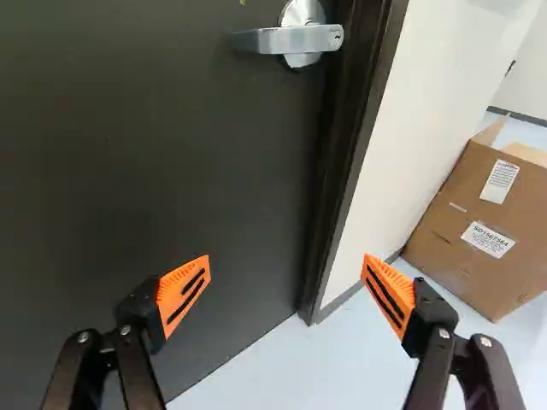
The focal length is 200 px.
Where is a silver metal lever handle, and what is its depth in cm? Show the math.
Location: (312, 38)
Edges: (233, 42), (343, 36)
Size in the image = sqrt((343 - 233)**2 + (42 - 36)**2) = 110 px
Real size ~ 14.1 cm
Distance = focal length * real size / size in the image = 200 * 14.1 / 110 = 25.6 cm
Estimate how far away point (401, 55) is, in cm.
33.4
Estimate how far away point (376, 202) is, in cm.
60.1
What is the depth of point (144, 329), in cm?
10.9
